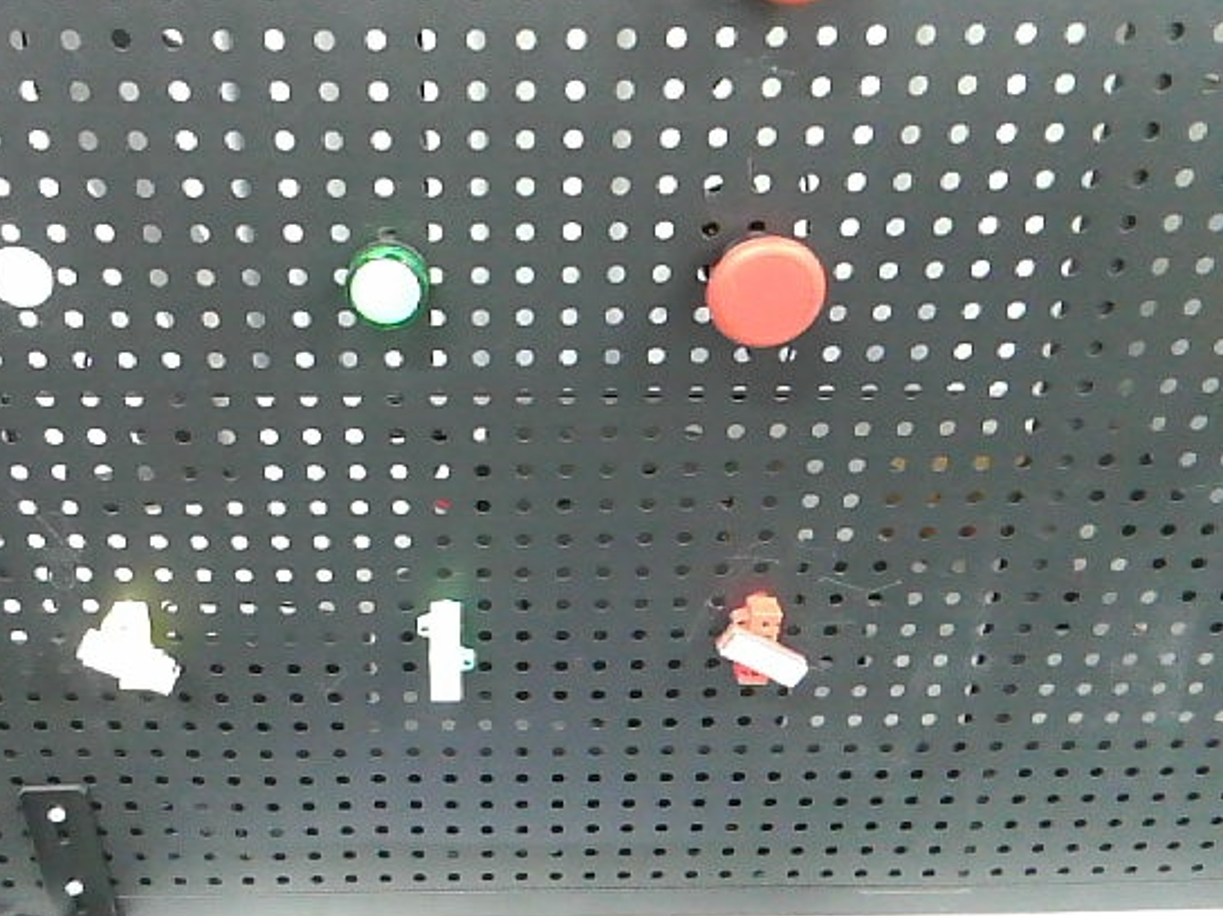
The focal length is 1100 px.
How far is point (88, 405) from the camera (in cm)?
40.6
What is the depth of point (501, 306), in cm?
38.8
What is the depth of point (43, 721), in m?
0.478
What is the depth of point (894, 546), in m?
0.440
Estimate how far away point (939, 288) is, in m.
0.392
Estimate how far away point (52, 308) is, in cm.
39.0
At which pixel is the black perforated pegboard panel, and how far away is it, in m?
(387, 391), 0.403 m
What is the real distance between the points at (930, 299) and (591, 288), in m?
0.121
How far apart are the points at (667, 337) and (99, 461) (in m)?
0.217
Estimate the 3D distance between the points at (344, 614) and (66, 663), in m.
0.122
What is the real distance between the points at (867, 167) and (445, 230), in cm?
14.3
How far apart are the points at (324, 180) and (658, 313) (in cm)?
12.4
